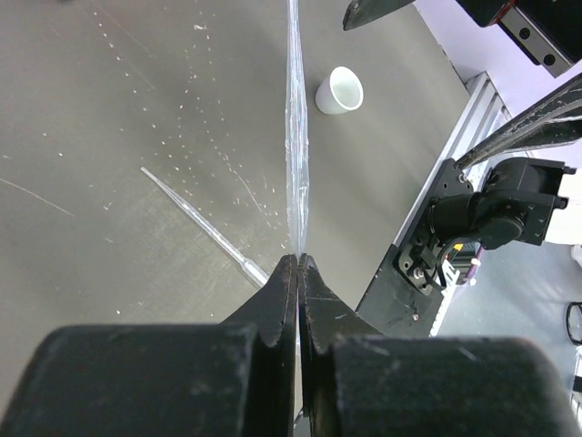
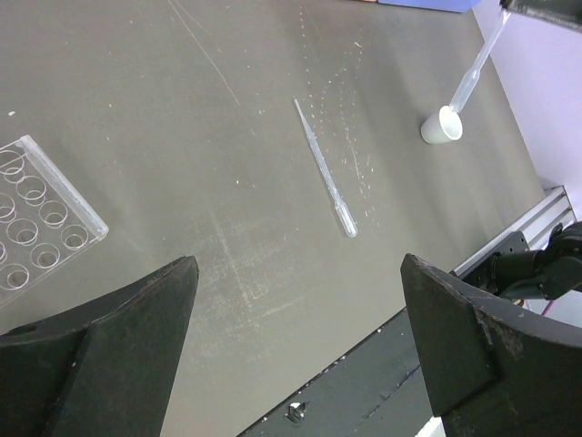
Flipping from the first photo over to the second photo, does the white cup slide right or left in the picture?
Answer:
Right
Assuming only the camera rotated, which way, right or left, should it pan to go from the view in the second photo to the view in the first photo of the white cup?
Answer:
Right
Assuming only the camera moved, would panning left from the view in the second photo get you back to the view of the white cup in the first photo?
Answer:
No
